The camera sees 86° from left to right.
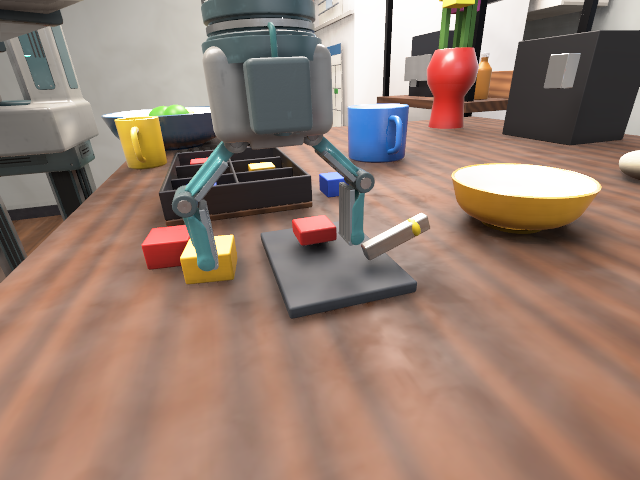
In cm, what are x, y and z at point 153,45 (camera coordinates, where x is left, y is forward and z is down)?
(144.5, 299.1, -168.8)

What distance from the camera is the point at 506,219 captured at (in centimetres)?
32.8

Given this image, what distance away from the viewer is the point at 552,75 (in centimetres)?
67.2

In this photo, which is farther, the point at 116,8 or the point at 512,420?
the point at 116,8

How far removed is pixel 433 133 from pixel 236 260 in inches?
33.73

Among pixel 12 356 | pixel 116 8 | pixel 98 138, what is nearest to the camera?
pixel 12 356

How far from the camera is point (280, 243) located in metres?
0.33

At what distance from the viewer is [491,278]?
11.01 inches

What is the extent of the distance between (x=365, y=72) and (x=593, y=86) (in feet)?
5.19

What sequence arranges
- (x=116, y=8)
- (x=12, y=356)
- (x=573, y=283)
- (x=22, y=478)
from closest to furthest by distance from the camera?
(x=22, y=478)
(x=12, y=356)
(x=573, y=283)
(x=116, y=8)

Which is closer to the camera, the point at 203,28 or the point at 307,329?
the point at 307,329

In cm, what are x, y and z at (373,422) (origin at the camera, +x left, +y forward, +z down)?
(-2.6, 16.6, 8.8)

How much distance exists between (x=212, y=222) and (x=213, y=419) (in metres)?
0.28

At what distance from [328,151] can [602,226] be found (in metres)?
0.33

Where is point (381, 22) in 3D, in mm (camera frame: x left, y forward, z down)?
(-360, 2019, -1274)

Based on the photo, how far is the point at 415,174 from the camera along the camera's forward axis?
0.59m

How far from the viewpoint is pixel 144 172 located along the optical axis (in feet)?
2.21

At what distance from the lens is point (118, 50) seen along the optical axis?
9.623 feet

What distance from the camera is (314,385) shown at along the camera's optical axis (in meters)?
0.19

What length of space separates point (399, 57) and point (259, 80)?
2.28m

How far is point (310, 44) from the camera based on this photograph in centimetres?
18.7

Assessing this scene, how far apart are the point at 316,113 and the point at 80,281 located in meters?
0.25

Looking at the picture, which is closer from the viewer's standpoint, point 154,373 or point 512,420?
point 512,420
